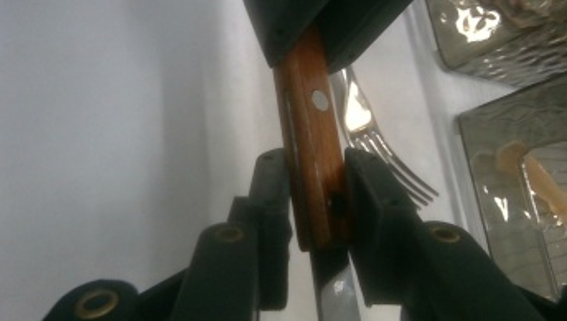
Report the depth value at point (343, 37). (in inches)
Estimated at 3.8 inches.

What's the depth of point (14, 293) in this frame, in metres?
I'd say 0.092 metres.

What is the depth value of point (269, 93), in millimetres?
Close to 152 millimetres.

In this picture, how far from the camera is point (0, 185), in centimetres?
It's roughly 9.6 centimetres from the lens.

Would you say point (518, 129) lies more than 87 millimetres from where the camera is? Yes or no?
yes

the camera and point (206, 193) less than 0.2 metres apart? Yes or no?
yes

